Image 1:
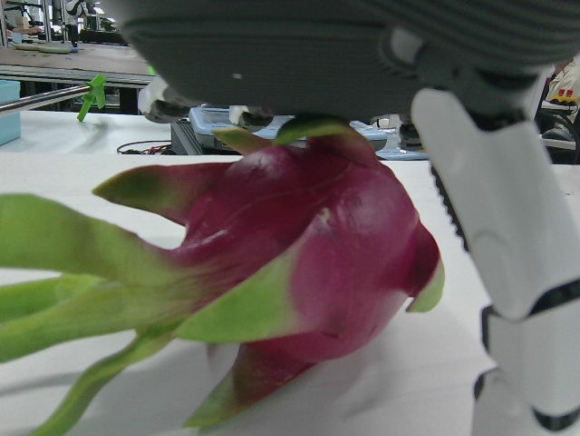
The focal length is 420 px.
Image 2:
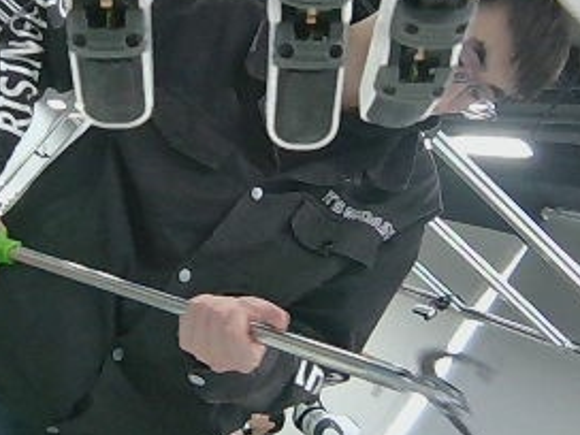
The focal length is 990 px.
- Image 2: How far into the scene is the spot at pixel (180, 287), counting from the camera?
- About 1234 millimetres.
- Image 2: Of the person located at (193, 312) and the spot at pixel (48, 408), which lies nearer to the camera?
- The person located at (193, 312).
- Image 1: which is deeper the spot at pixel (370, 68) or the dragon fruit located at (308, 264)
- The dragon fruit located at (308, 264).
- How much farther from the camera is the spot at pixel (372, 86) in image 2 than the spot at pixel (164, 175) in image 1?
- 66 millimetres.
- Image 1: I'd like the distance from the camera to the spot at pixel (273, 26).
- About 78 millimetres.
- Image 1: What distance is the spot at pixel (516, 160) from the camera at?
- About 69 millimetres.
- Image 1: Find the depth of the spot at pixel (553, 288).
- About 69 millimetres.
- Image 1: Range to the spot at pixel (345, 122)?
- About 128 millimetres.
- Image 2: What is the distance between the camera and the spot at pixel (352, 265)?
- About 1255 millimetres.
